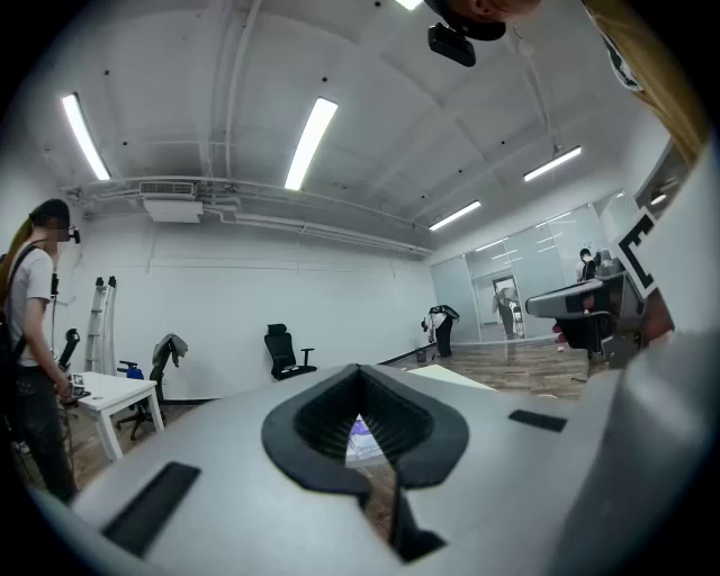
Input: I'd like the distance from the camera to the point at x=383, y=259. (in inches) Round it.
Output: 166in
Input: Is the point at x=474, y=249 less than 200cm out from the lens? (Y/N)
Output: N
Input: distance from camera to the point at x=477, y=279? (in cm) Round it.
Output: 377cm
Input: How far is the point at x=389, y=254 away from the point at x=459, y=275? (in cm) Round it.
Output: 197cm
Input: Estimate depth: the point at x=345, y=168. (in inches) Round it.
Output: 105in
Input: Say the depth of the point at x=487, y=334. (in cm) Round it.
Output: 351cm
